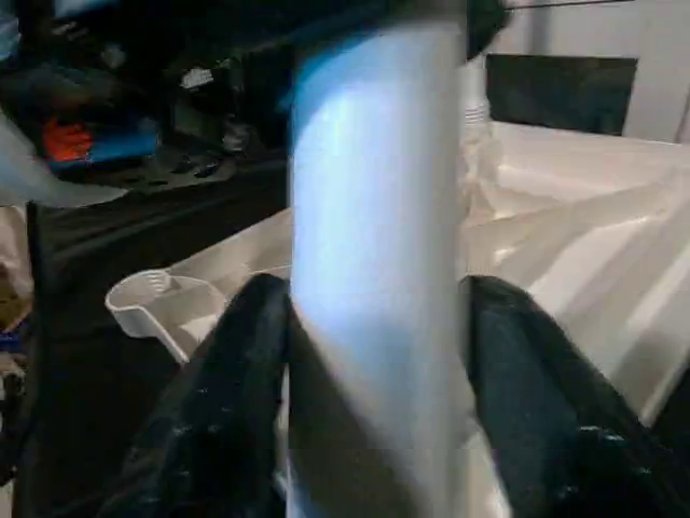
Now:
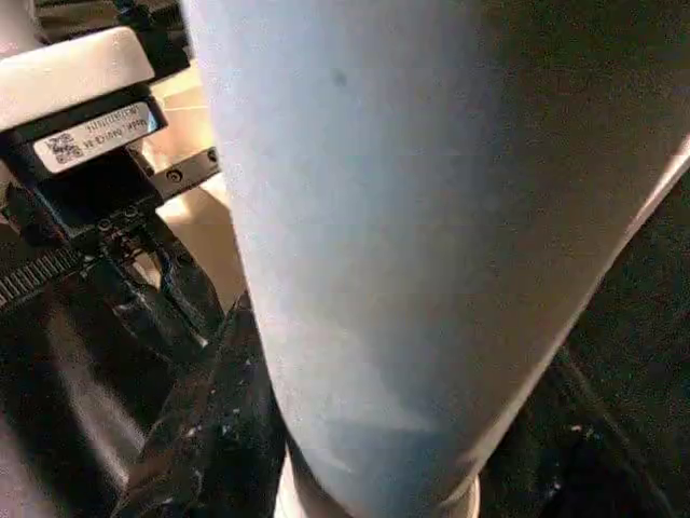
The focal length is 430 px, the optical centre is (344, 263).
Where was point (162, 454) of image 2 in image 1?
on the gripper
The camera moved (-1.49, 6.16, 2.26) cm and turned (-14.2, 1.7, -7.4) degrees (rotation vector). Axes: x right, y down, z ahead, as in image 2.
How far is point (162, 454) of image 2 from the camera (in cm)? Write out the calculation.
Same point in image 1: it moves with the camera, so can't triangulate
Depth ≈ 6.4 cm
